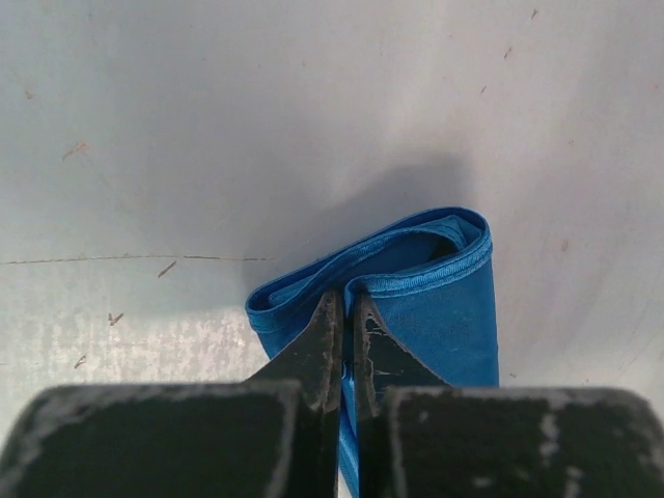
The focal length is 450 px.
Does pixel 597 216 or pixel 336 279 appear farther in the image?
pixel 597 216

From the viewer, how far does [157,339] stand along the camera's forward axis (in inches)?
5.27

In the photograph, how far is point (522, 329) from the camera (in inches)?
8.78

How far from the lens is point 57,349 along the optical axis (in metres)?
0.122

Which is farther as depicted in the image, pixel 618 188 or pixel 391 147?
pixel 618 188

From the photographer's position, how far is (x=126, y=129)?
107 mm

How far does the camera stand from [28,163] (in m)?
0.102

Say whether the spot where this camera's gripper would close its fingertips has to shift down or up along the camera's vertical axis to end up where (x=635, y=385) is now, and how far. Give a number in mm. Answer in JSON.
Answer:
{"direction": "down", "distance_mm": 88}

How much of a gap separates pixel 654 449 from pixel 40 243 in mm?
123

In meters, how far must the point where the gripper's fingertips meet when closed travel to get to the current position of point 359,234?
0.023

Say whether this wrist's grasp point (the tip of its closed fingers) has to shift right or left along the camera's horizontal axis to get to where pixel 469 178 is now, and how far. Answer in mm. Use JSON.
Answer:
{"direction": "right", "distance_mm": 44}

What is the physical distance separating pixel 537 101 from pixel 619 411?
0.518 feet

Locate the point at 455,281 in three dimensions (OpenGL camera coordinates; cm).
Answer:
(4.3, -1.1, -15.2)

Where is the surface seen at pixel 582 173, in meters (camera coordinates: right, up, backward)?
(0.112, 0.034, -0.192)

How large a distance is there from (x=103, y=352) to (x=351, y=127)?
96 mm

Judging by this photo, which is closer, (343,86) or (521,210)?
(343,86)

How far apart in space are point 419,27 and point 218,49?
0.059m

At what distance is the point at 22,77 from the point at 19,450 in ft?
0.298

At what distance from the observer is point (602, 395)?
0.032 metres

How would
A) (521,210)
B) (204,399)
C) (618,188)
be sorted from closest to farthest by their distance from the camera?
1. (204,399)
2. (521,210)
3. (618,188)

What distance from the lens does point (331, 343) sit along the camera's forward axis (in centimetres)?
9.8

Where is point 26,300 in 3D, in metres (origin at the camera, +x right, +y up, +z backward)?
(-0.075, -0.013, -0.114)

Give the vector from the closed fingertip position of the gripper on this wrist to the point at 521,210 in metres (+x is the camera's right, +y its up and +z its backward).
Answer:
(0.073, 0.035, -0.035)

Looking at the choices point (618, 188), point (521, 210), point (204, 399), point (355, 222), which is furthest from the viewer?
point (618, 188)

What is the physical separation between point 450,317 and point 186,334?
0.091 meters

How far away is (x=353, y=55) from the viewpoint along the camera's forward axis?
124 mm

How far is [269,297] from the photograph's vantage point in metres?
0.142
